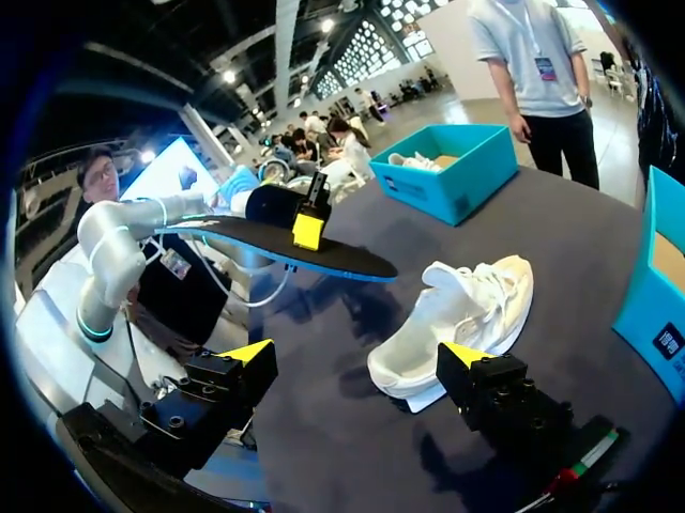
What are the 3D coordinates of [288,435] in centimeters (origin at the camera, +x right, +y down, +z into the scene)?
(-13.2, 33.2, 32.4)

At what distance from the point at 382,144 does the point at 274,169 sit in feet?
6.623

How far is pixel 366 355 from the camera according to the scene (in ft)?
1.258

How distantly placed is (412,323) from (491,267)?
5.23 inches

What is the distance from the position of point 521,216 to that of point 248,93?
8163 mm

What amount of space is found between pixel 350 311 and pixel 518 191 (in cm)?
50.9

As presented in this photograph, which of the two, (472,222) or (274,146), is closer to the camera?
(472,222)

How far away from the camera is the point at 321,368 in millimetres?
411

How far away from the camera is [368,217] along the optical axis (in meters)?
0.729

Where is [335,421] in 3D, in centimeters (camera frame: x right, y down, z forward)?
(-3.7, 27.0, 31.2)

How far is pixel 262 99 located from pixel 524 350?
325.43 inches

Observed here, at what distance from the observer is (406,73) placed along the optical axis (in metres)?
4.994

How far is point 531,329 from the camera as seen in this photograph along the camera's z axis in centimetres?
25.0

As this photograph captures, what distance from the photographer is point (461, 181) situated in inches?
16.98

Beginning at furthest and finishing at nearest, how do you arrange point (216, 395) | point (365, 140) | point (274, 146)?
point (274, 146) > point (365, 140) > point (216, 395)

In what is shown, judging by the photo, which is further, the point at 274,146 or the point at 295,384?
the point at 274,146

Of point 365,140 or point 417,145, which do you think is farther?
point 365,140

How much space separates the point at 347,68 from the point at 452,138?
24.170ft

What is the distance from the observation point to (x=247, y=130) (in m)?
5.719

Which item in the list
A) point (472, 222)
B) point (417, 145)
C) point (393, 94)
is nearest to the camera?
point (472, 222)

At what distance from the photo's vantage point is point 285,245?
18.2cm

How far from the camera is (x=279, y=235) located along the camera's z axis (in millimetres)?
201

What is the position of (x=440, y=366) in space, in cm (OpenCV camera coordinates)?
(4.7, 5.8, 11.1)
